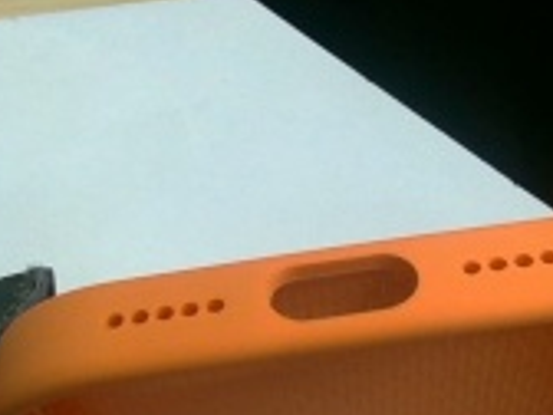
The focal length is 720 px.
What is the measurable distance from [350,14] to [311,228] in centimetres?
86.7

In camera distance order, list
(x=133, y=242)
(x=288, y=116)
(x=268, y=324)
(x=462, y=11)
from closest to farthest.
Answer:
(x=268, y=324), (x=133, y=242), (x=288, y=116), (x=462, y=11)

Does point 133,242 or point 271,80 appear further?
point 271,80

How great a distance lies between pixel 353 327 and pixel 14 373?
3.3 cm

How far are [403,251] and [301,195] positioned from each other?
0.30m

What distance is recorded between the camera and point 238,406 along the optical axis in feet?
0.25

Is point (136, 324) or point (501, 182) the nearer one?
point (136, 324)

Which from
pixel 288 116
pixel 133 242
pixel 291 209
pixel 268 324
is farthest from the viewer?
pixel 288 116

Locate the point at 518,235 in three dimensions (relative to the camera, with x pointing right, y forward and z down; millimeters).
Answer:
(24, 70, 3)

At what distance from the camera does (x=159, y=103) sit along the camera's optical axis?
1.267 feet

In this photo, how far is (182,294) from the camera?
0.07 metres

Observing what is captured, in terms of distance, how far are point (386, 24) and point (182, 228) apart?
0.85 m

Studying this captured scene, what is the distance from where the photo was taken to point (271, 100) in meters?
0.43

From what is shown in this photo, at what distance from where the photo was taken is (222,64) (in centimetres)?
44.4

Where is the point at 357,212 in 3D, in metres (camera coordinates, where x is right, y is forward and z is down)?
(0.042, 0.370, 0.003)

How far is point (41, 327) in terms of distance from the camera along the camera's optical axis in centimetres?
7.1

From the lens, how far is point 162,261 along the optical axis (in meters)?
0.30

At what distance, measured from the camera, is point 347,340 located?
0.06 meters

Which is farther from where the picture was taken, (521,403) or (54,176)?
(54,176)

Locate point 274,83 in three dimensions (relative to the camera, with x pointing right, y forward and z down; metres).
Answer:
(-0.001, 0.447, -0.075)

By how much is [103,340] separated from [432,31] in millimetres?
1023

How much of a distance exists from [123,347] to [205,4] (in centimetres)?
46.0

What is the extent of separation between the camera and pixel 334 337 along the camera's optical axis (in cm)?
6.4
